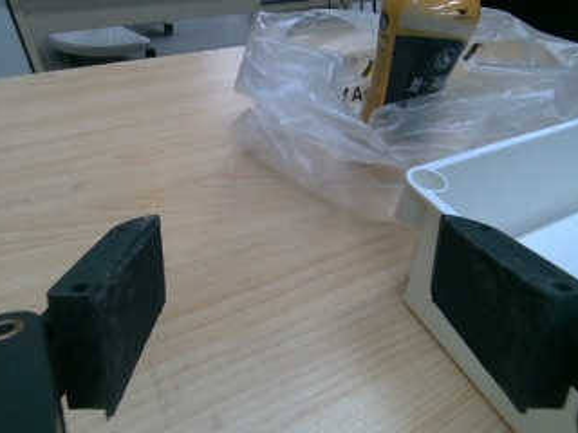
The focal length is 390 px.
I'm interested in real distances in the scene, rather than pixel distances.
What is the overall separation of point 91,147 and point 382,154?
23.9 cm

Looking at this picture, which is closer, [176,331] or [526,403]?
[526,403]

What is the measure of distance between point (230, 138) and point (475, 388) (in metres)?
0.25

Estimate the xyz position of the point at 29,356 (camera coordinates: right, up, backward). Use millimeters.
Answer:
(-38, -20, -54)

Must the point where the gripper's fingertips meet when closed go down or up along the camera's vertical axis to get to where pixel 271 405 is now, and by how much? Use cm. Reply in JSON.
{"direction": "down", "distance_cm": 8.1}

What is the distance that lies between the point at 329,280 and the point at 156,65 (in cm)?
33.2

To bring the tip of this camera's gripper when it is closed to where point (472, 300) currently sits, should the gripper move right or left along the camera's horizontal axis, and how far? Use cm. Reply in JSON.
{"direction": "right", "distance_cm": 3.9}

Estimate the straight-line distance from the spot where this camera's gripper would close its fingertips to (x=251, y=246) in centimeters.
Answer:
14.1

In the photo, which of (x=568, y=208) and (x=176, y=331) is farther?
(x=568, y=208)

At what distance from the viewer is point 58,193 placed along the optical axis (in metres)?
0.27

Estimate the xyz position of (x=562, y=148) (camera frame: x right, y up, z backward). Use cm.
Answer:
(16.2, 4.0, -24.5)

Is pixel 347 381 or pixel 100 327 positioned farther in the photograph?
pixel 347 381

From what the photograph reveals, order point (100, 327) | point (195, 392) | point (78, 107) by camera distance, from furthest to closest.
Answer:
point (78, 107) → point (195, 392) → point (100, 327)

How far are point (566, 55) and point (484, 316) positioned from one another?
0.36 m

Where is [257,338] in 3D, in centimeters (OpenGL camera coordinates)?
(-1.7, -6.4, -20.6)

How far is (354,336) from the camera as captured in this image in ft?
0.70

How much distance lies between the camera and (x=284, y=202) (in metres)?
0.28

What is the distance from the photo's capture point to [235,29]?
2093mm

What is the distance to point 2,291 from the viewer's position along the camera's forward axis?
0.686ft

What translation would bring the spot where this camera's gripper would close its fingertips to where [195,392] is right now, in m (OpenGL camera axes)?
(-0.045, -0.076, -0.068)

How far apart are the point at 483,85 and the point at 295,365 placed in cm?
18.4

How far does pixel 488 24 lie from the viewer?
0.36 meters

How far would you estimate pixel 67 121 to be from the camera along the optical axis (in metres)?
0.34

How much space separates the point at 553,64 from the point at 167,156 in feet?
1.11

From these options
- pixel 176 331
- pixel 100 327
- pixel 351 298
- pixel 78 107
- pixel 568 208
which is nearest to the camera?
pixel 100 327

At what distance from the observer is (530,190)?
0.25 metres

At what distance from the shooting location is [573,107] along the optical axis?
238 millimetres
